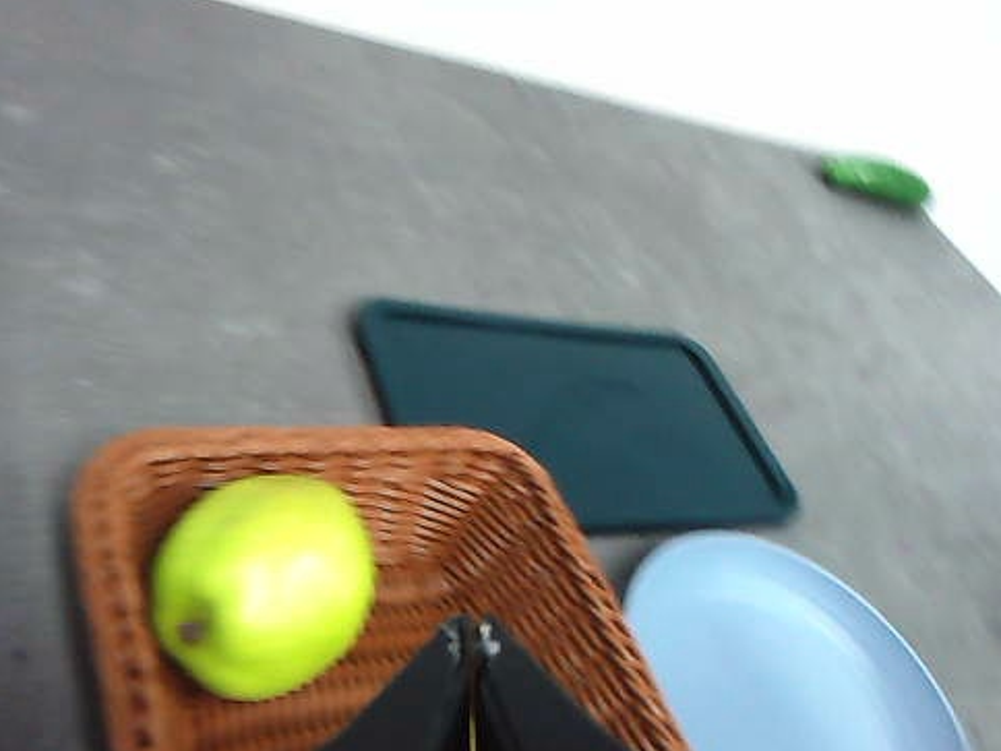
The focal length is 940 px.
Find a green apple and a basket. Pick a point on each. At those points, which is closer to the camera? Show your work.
Green apple: pixel (265, 565), depth ≈ 29.6 cm
Basket: pixel (472, 530), depth ≈ 41.8 cm
Compare the depths: 29.6 < 41.8
Closer: green apple
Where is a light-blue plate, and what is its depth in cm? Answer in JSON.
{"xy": [817, 725], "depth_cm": 47.4}
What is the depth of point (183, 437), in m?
0.337
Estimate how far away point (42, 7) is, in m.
0.583
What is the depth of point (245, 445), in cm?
34.6
